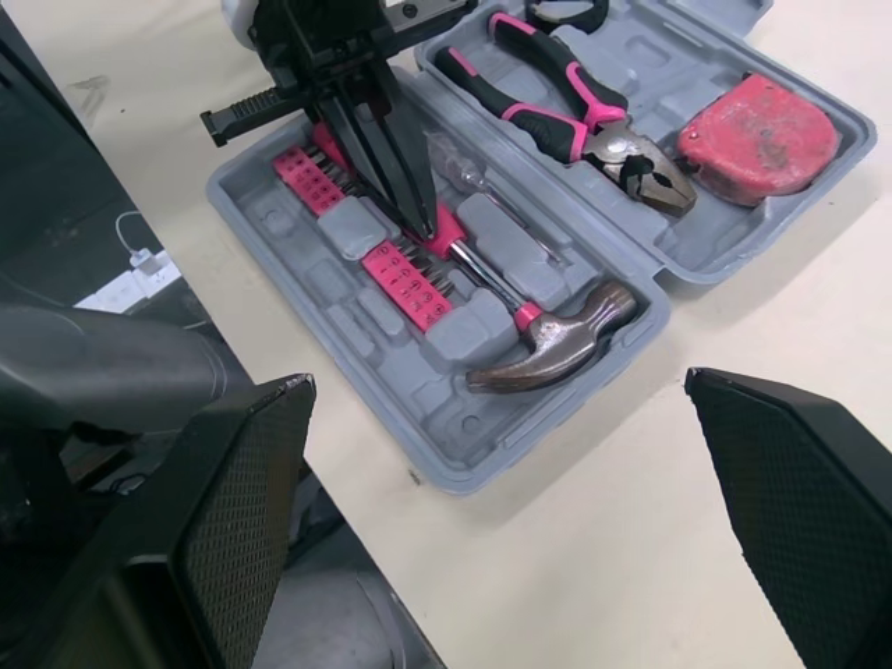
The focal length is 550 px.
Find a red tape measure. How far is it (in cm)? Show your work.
Pixel: (760, 133)
Endpoints: (711, 190), (803, 99)
Size in pixels = sqrt((803 - 711)^2 + (190 - 99)^2) = 129 px
Actual size ≈ 5.9 cm
Distance = focal length * actual size / size in pixels = 550 * 5.9 / 129 = 25.2 cm
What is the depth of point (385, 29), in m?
0.208
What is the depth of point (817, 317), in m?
0.225
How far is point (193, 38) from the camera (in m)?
0.343
